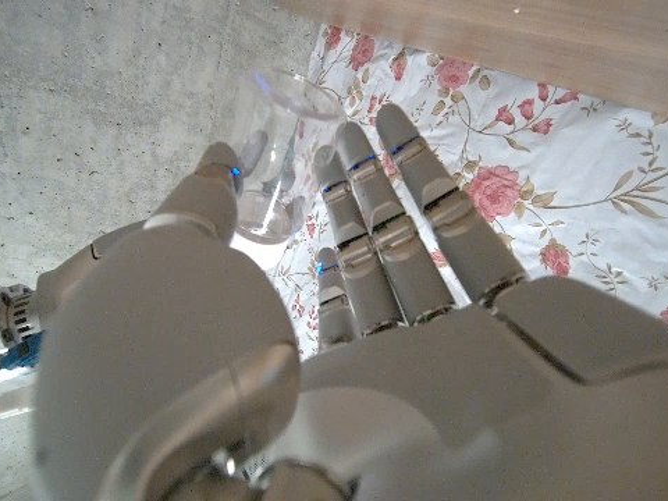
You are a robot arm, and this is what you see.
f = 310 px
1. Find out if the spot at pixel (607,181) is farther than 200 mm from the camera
yep
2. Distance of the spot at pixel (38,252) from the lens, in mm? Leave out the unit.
624
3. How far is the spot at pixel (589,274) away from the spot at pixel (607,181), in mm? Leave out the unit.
109
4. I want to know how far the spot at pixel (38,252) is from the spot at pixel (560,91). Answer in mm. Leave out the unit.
953
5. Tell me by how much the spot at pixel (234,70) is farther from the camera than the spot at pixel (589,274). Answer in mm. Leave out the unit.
287
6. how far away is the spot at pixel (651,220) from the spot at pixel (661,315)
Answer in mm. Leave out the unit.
102
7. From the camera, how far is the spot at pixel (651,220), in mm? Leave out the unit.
369
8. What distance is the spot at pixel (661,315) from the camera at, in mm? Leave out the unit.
371
